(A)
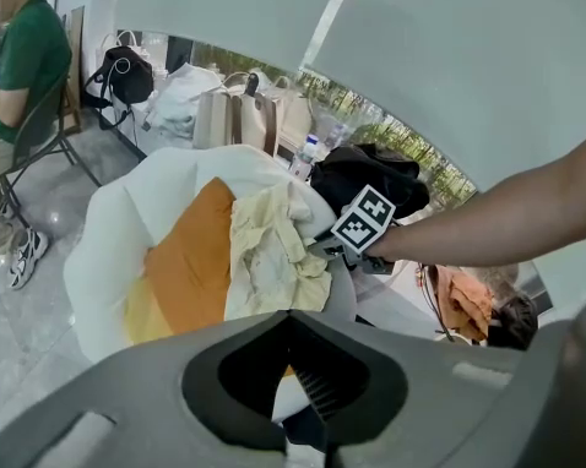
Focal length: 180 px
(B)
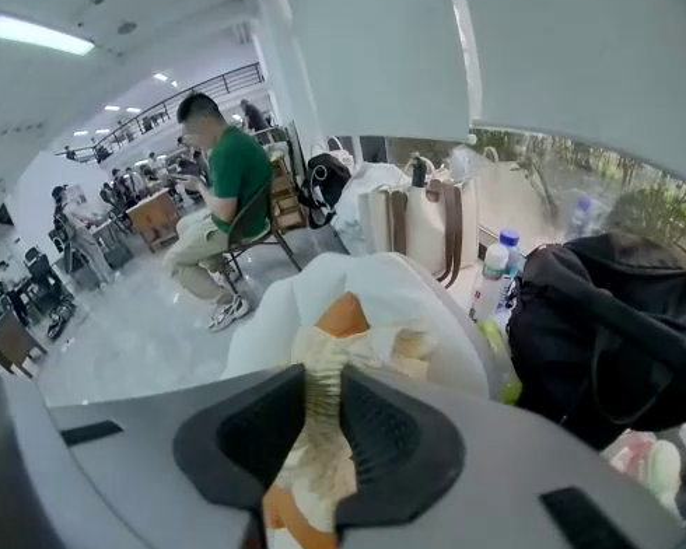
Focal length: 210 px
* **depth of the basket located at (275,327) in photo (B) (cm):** 70.8
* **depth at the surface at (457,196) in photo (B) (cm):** 53.0
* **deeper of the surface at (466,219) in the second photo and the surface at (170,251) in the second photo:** surface at (170,251) in the second photo
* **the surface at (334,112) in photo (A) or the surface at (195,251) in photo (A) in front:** surface at (195,251) in photo (A)
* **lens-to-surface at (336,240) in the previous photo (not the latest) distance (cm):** 35.6
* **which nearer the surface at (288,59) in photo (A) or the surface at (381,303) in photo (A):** surface at (288,59) in photo (A)
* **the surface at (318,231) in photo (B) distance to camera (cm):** 190.6
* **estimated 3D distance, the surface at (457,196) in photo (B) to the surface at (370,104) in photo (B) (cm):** 59.1
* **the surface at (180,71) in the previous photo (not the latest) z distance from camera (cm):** 52.6
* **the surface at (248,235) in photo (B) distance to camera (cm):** 107.9
